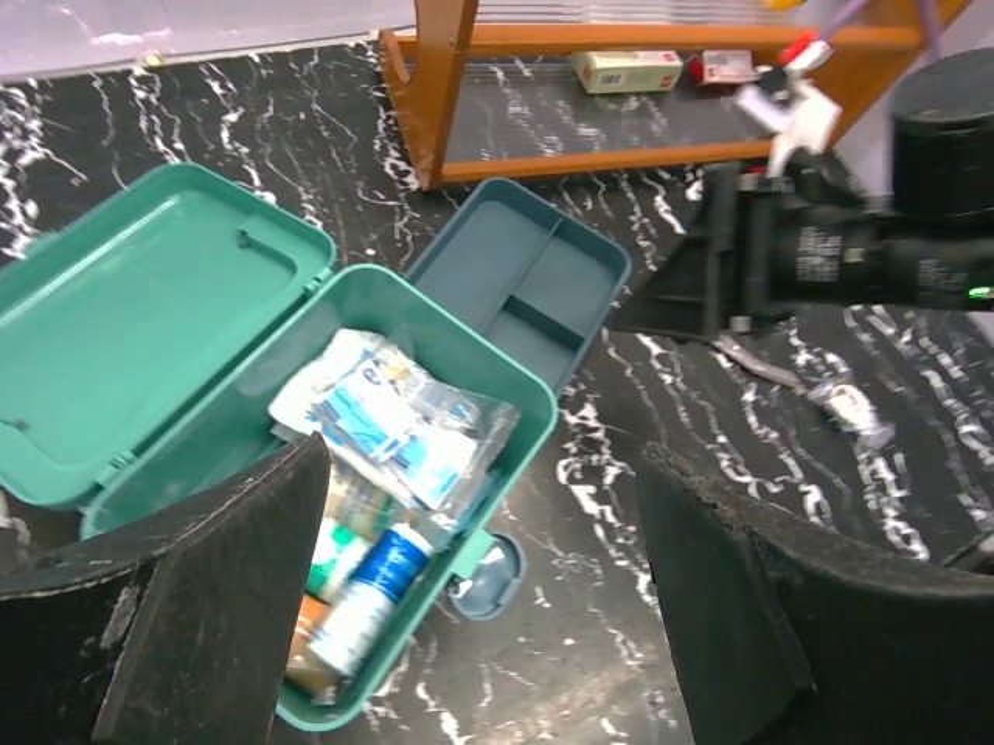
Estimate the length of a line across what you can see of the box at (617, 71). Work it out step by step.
Physical size ≈ 12.3 cm
Edge pixels: (577, 73), (682, 69)
Apparent size = sqrt((682 - 577)^2 + (73 - 69)^2) = 105 px
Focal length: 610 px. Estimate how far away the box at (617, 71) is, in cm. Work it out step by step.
Depth = focal length * physical size / apparent size = 610 * 12.3 / 105 = 71.5 cm
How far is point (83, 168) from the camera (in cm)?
49.4
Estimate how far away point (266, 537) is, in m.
0.111
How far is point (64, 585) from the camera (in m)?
0.061
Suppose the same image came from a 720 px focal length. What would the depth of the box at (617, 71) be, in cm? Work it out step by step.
Depth = focal length * physical size / apparent size = 720 * 12.3 / 105 = 84.3 cm
